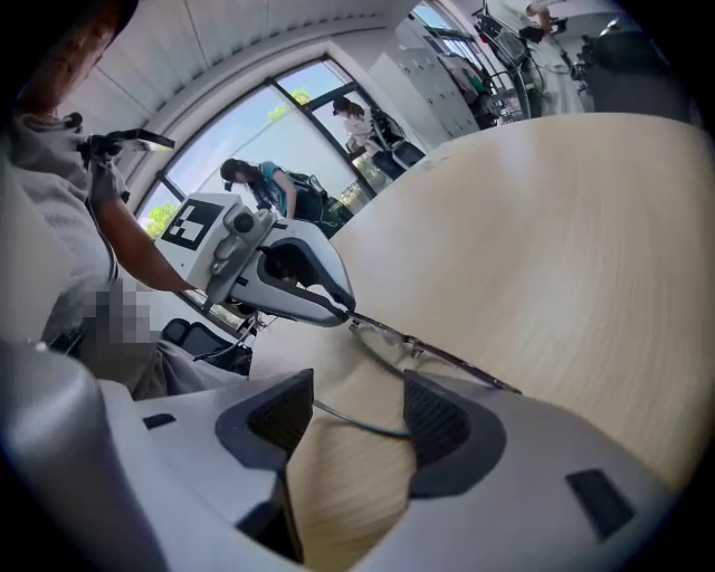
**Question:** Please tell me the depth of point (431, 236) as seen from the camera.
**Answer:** Approx. 20.8cm.

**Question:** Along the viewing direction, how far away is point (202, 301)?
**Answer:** Approx. 162.3cm.

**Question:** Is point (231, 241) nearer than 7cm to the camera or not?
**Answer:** Nope.

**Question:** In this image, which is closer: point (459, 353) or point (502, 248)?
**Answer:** Point (459, 353).

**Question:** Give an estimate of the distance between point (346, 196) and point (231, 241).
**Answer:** Approx. 218.3cm.

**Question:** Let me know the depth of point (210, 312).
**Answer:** Approx. 161.4cm.

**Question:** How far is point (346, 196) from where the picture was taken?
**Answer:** Approx. 200.3cm.

